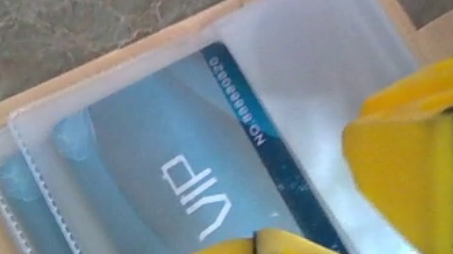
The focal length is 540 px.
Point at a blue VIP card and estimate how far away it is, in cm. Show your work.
Position in the image: (182, 166)
Opposite edges: (112, 239), (282, 141)
Size in pixels = sqrt((282 - 112)**2 + (239 - 141)**2) = 196 px
True size ~ 5.2 cm
Distance from the camera = focal length * true size / size in pixels = 540 * 5.2 / 196 = 14.3 cm
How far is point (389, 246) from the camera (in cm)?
15.9
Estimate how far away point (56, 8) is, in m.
0.14
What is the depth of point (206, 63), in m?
0.15
